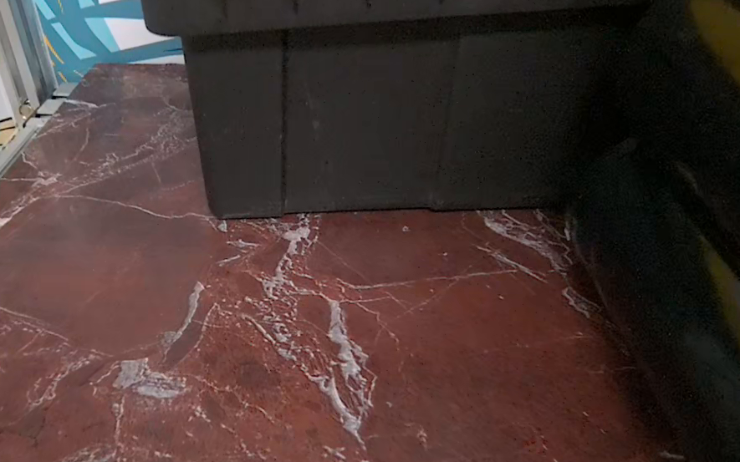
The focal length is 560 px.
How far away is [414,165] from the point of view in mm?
289

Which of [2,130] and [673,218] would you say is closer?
[673,218]

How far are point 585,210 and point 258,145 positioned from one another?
143 millimetres

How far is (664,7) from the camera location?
22.7 cm

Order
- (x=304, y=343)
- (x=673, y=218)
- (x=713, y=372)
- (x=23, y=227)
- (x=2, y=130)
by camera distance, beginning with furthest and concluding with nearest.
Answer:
1. (x=2, y=130)
2. (x=23, y=227)
3. (x=304, y=343)
4. (x=673, y=218)
5. (x=713, y=372)

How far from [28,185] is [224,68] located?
0.567 feet

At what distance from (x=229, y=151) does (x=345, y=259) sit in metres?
0.08

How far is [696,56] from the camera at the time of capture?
0.681 feet

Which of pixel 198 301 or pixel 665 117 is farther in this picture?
pixel 198 301

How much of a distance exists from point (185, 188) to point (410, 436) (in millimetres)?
187

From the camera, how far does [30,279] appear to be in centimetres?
25.3

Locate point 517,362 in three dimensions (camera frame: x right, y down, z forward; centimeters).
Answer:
(5.5, 5.0, 24.8)

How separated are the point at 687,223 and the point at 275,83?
0.508ft

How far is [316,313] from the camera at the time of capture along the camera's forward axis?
0.838 feet

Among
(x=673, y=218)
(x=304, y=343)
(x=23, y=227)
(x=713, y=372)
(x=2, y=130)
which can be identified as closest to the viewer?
(x=713, y=372)

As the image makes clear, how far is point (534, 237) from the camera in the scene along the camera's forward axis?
0.31 m

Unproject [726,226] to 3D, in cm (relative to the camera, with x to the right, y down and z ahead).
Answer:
(10.1, 0.0, 20.0)

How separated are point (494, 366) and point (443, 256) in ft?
0.21

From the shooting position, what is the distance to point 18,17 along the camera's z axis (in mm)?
409

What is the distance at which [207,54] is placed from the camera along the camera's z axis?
22.8 centimetres

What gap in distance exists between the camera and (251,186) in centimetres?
28.1

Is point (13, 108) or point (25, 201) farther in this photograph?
point (13, 108)

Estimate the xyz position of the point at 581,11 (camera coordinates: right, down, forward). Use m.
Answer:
(0.076, -0.078, 0.247)
